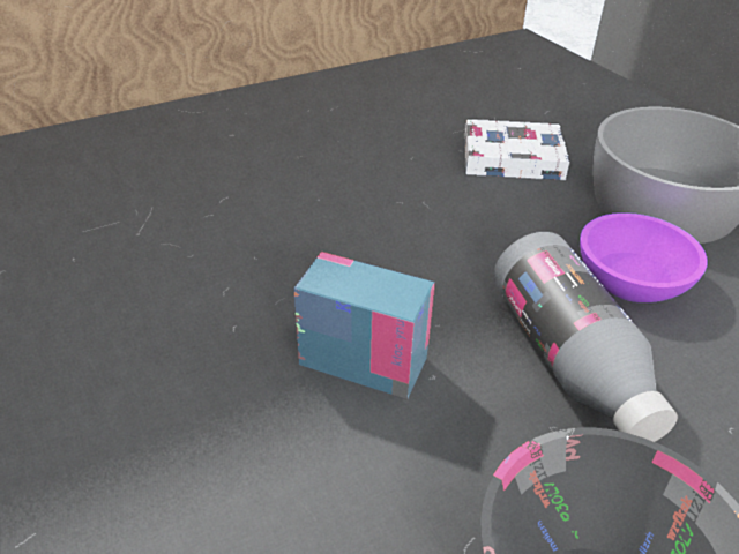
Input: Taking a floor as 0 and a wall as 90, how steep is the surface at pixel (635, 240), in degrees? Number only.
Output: 56
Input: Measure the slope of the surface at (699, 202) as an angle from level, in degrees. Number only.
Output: 86
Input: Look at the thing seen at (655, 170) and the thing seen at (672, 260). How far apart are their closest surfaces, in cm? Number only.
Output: 1
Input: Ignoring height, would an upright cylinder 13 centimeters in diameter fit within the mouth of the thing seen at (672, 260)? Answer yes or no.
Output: no
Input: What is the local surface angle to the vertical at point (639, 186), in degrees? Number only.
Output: 3
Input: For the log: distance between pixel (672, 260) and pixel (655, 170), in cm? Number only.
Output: 15
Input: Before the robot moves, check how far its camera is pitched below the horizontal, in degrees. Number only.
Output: 40
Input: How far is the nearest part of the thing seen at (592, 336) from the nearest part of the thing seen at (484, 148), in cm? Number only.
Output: 15
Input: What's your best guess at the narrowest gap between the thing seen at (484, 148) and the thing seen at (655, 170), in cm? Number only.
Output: 2
